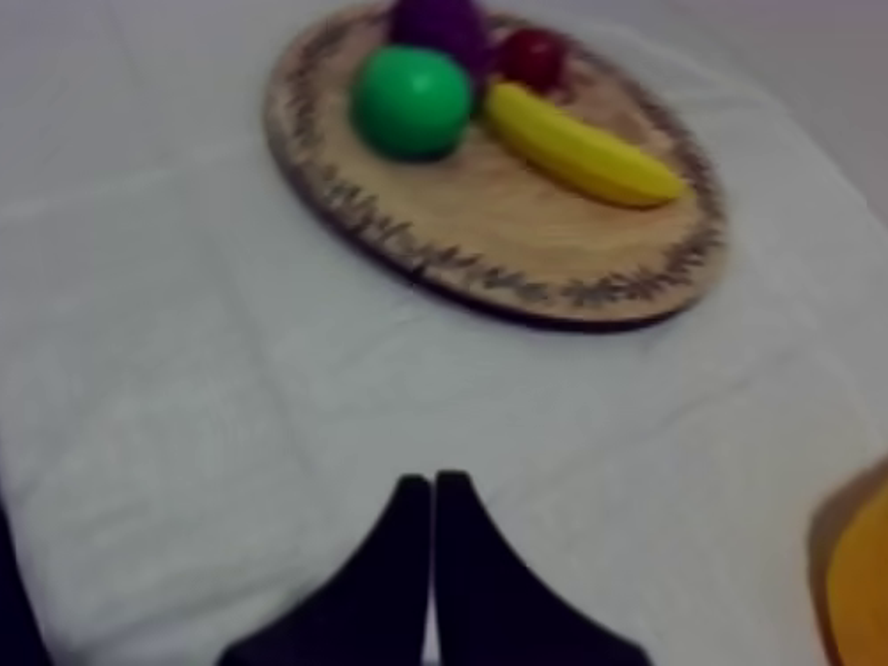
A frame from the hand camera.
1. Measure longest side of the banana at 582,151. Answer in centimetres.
Somewhere around 13.0 cm.
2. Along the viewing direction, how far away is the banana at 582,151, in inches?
That's 15.3 in.
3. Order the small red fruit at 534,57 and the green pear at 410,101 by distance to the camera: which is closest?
the green pear
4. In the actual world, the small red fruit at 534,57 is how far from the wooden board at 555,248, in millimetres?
Around 149 mm, point to point.
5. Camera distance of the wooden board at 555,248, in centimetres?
37.2 cm or so.
